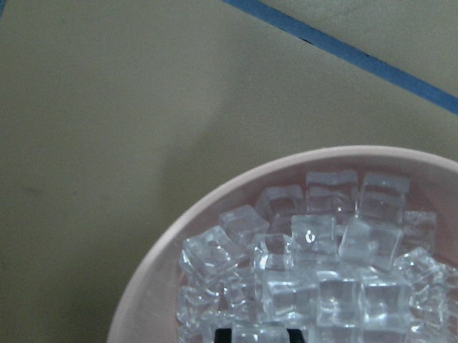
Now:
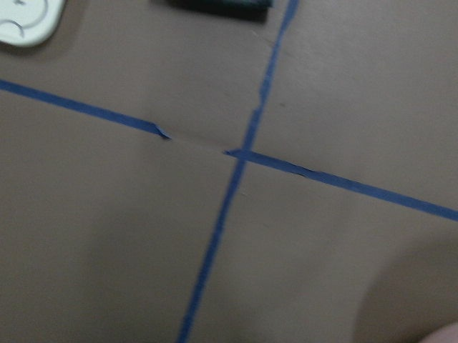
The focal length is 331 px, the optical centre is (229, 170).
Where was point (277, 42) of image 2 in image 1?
out of view
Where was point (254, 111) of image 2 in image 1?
out of view
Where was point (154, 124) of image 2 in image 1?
out of view
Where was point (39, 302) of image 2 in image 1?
out of view
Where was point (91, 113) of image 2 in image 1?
out of view
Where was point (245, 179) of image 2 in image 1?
out of view
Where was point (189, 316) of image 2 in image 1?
out of view
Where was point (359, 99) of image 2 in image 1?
out of view
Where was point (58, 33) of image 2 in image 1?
out of view
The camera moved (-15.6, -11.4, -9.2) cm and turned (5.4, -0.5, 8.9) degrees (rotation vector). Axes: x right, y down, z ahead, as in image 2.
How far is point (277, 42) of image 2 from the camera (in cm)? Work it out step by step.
In image 1: out of view, so can't triangulate
Estimated depth ≈ 32.2 cm
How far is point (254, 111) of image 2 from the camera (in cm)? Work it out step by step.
In image 1: out of view, so can't triangulate
Estimated depth ≈ 32.0 cm
